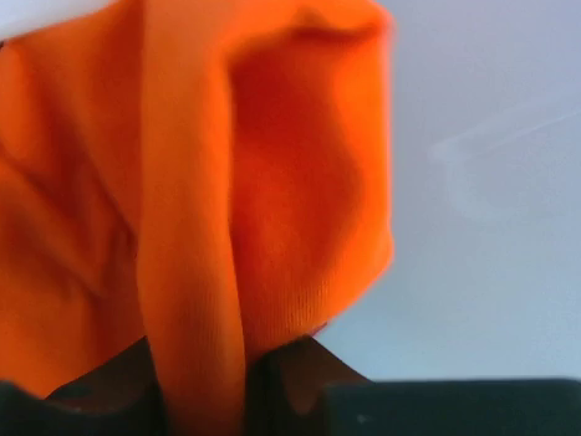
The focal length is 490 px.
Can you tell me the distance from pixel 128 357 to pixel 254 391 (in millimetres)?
25

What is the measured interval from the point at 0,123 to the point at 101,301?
0.060 meters

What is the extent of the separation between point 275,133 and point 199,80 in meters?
0.020

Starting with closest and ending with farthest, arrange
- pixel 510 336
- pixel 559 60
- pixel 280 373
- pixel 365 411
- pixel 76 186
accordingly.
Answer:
pixel 365 411 → pixel 280 373 → pixel 76 186 → pixel 559 60 → pixel 510 336

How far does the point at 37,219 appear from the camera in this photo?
0.454 ft

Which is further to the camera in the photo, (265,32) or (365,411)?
(265,32)

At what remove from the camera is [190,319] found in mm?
82

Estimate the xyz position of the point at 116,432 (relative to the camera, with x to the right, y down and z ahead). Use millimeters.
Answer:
(-22, 27, 59)

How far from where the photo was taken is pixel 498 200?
0.231 meters

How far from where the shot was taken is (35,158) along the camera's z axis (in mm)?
137

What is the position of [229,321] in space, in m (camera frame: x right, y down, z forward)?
(-0.011, 0.018, 0.083)

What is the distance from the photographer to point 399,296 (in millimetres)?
304

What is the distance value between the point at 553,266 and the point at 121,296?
0.191m

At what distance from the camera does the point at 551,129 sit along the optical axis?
7.92 inches

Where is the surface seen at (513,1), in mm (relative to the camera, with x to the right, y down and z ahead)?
(80, -78, 186)

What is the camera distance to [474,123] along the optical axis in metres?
0.219

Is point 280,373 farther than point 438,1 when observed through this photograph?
No

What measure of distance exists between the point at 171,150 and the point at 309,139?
0.096 feet

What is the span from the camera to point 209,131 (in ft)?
0.281

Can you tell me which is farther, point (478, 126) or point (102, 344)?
point (478, 126)

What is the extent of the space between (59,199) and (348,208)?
0.304 ft

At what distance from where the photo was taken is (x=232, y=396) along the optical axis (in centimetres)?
8.4

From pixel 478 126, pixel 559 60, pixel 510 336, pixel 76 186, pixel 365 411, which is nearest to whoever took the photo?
pixel 365 411
